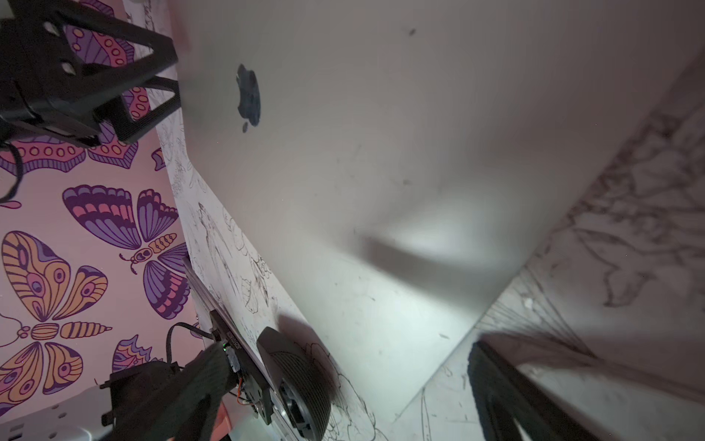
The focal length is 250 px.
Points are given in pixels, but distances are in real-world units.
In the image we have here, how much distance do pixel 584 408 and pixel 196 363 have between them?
0.400 ft

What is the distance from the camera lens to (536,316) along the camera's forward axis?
0.081 m

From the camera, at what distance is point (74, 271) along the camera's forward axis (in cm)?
46.4

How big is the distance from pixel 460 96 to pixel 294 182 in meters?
0.091

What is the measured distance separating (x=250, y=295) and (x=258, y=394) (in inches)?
5.42

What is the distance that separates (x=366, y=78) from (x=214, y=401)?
116 millimetres

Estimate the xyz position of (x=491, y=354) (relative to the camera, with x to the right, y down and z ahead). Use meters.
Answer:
(0.047, 0.042, 0.087)

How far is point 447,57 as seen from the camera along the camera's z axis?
0.214 feet

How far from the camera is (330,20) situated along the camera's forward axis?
3.47 inches

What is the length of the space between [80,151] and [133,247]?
191 mm

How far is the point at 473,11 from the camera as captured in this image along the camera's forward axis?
6.1 cm

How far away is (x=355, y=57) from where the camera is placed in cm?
8.4

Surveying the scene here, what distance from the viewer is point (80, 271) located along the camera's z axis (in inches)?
18.53

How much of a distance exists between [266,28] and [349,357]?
0.171 meters

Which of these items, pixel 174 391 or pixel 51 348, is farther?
pixel 51 348

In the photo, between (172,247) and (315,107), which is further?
(172,247)

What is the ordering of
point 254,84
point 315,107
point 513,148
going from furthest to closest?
point 254,84 > point 315,107 > point 513,148

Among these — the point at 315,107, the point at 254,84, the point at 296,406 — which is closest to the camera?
the point at 315,107

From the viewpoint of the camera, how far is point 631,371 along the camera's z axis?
0.224 ft

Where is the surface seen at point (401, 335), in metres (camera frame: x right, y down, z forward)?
(0.021, 0.047, 0.111)

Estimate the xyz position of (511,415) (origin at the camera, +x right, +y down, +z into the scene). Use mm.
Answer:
(47, 54, 77)

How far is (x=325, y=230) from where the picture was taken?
0.125 meters

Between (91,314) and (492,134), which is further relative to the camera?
(91,314)
